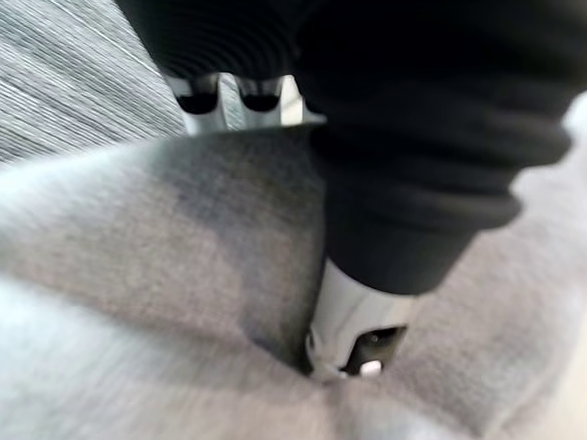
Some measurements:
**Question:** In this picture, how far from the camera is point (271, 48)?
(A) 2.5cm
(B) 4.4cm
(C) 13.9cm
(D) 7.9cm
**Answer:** D

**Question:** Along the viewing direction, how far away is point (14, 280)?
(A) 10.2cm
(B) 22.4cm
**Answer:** A

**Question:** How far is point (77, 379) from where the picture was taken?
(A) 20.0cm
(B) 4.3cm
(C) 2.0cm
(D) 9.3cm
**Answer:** D

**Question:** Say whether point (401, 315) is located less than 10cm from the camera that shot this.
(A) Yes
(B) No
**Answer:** A

